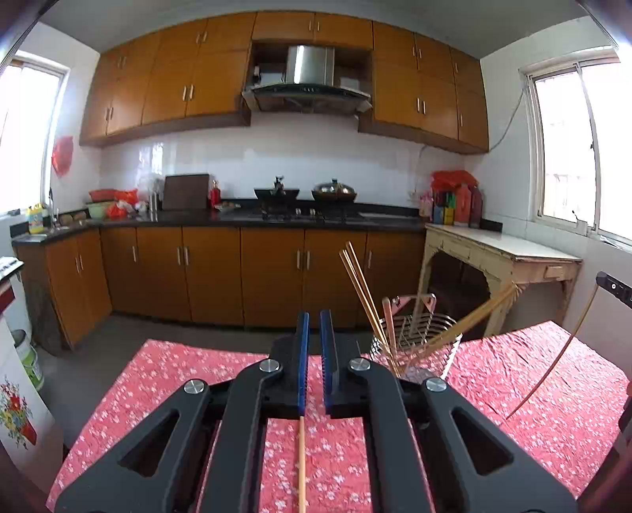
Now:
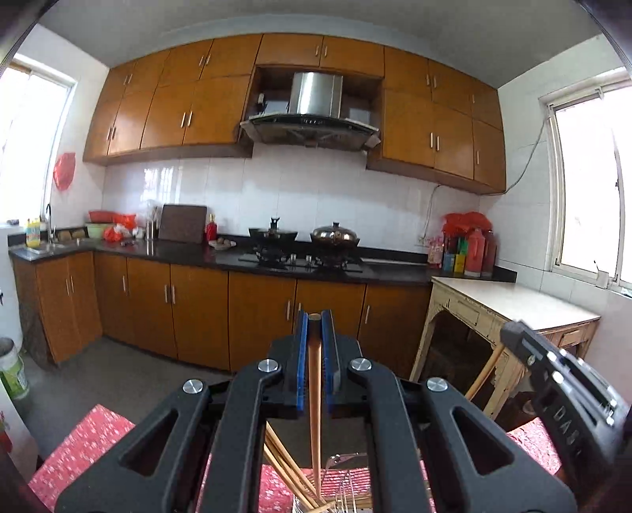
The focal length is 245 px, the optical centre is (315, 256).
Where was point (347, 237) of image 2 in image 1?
[345, 191]
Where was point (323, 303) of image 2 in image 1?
[330, 251]
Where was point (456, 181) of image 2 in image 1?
[442, 142]
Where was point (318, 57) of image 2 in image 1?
[311, 32]
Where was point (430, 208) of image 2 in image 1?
[418, 167]
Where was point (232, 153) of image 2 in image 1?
[233, 122]
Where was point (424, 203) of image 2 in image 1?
[413, 163]
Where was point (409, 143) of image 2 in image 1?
[398, 107]
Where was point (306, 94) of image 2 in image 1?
[301, 65]
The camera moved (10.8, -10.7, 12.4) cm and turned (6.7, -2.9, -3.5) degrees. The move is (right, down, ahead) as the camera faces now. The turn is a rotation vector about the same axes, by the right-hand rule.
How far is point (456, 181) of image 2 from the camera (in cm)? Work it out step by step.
Same point in image 1: (442, 142)
Lens distortion: too large to triangulate
Depth by eye: about 154.9 cm
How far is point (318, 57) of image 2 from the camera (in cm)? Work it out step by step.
Same point in image 1: (311, 32)
Lens distortion: too large to triangulate
Depth by eye: about 123.3 cm
